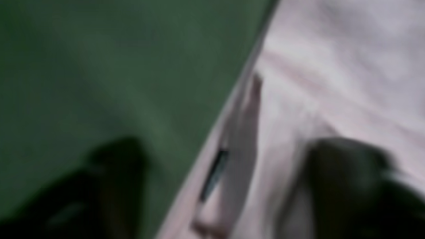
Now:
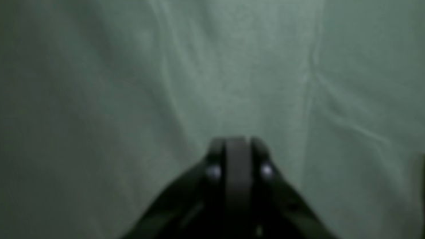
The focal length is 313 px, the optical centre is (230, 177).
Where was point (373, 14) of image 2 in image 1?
out of view
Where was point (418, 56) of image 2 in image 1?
out of view
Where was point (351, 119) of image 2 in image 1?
out of view
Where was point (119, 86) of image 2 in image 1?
out of view
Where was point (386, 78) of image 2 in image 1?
out of view
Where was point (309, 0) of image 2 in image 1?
out of view
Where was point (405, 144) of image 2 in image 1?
out of view
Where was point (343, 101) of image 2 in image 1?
out of view
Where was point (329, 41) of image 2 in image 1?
out of view
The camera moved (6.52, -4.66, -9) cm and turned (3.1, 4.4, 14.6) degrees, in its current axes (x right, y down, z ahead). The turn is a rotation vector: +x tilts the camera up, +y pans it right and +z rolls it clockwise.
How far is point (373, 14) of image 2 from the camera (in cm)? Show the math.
In image 1: out of view, so can't triangulate
Estimated depth ≈ 26.9 cm
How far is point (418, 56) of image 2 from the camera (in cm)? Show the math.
In image 1: out of view, so can't triangulate
Estimated depth ≈ 27.3 cm
